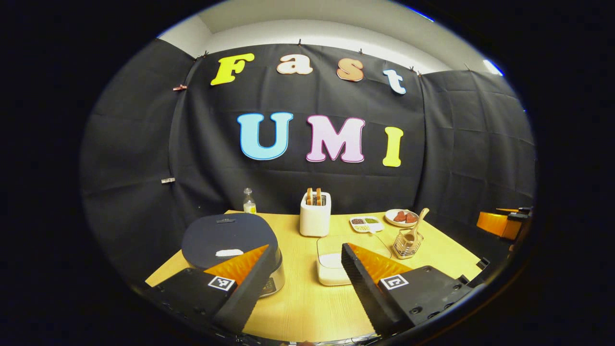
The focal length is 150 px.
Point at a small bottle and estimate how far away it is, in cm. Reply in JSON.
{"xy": [248, 202], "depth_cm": 69.9}
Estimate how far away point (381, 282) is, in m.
0.06
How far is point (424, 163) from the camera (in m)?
0.78
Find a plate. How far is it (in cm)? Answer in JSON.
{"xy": [391, 216], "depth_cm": 71.5}
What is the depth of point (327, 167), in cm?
83.2
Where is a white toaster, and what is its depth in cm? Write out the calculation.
Pixel: (315, 214)
Edges: (300, 211), (330, 213)
Span in pixels = sqrt((330 - 300)^2 + (213 - 211)^2) = 30 px
Actual span: about 11.6 cm
Depth = focal length * actual span / span in pixels = 150 * 11.6 / 30 = 58.0 cm
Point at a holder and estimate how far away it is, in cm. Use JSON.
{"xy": [407, 242], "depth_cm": 35.5}
